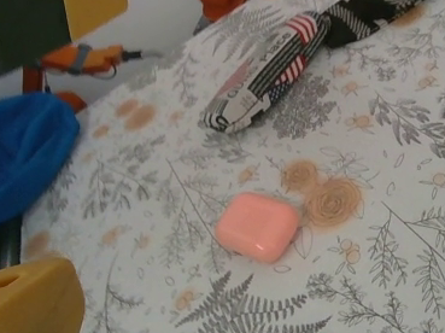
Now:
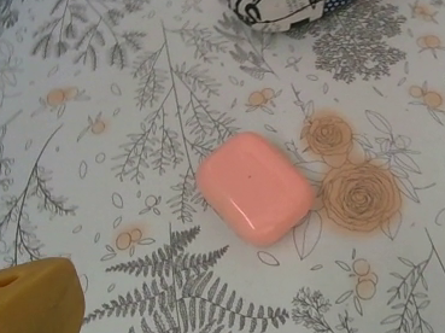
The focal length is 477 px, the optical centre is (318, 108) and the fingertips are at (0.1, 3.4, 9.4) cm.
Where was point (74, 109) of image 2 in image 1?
[123, 239]
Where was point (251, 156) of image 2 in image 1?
[247, 206]
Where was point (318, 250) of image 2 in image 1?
[314, 247]
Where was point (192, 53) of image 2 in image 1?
[192, 168]
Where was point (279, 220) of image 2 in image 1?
[277, 236]
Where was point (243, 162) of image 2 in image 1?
[242, 212]
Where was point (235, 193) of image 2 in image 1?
[243, 232]
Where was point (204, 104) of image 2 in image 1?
[210, 195]
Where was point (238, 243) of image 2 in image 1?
[259, 268]
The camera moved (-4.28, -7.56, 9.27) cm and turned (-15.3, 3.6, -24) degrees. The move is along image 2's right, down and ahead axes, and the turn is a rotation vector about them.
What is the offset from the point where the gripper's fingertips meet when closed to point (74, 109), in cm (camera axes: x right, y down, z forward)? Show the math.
Match in image 1: (123, 239)
Lens distortion: small
Without the rotation = (123, 239) rotated by (15.3, -3.6, 24) degrees = (80, 17)
Shift in y = 17 - 109 = -92 px
Pixels from centre = 17 - 108 = -91 px
Depth = (focal length · move down - pixels from centre · move ahead) / shift = (477 · (-7.56) - (-91) · 9.27) / (-92) = (-3606.12 - (-843.57)) / (-92) = -2762.55 / (-92) = 30.0 cm
Right of the camera ≈ -15.5 cm
Down from the camera ≈ 0.0 cm
From the fingertips = (right, down, depth) - fingertips = (-15.5, 0.0, 30.0) - (0.1, 3.4, 9.4) = (-15.6, -3.4, 20.6) cm
Between the fingers? no
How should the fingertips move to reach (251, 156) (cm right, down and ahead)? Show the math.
Match in image 1: (247, 206)
Lens distortion: small
Without the rotation = (247, 206) rotated by (15.3, -3.6, 24) degrees = (210, 38)
Shift in y = 38 - 156 = -118 px
Pixels from centre = 38 - 108 = -70 px
Depth = (focal length · move down - pixels from centre · move ahead) / shift = (477 · (-7.56) - (-70) · 9.27) / (-118) = (-3606.12 - (-648.9)) / (-118) = -2957.22 / (-118) = 25.1 cm
Right of the camera = (x - centre x) · depth / focal length = (251 - 318) · 25.1 / 477 = -3.5 cm
Down from the camera = (y - centre y) · depth / focal length = (156 - 108) · 25.1 / 477 = 2.5 cm
From the fingertips = (right, down, depth) - fingertips = (-3.5, 2.5, 25.1) - (0.1, 3.4, 9.4) = (-3.6, -0.9, 15.7) cm
Between the fingers? no
